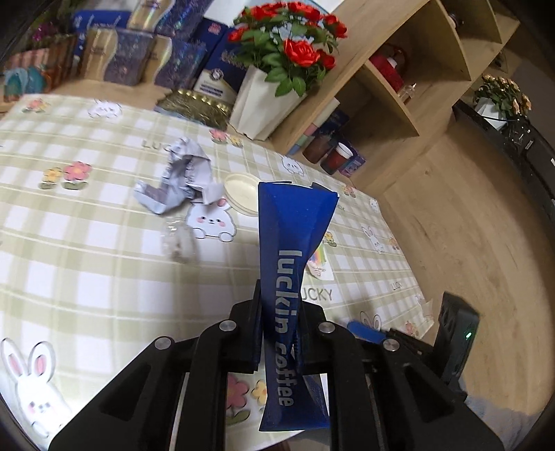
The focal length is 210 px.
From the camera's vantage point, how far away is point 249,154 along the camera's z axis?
1.453ft

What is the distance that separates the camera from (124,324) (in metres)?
0.14

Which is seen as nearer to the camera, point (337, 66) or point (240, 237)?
point (240, 237)

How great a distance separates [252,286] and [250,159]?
0.947ft

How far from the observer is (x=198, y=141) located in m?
0.37

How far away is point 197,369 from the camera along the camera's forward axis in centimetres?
5.5

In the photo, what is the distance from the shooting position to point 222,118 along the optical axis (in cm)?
55.2

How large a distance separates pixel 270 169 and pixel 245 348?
1.394 feet

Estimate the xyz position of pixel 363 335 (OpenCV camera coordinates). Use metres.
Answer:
(0.113, 0.137, 0.238)

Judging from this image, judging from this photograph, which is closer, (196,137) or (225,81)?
(196,137)

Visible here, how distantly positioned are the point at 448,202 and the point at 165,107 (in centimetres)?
97.5

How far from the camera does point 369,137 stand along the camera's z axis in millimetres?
803

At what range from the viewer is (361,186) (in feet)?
2.72

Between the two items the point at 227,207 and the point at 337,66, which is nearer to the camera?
the point at 227,207

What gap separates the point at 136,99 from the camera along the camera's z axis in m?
0.38

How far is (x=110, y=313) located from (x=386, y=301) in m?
0.50

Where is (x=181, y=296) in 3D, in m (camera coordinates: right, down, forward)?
(-0.096, 0.066, 0.195)
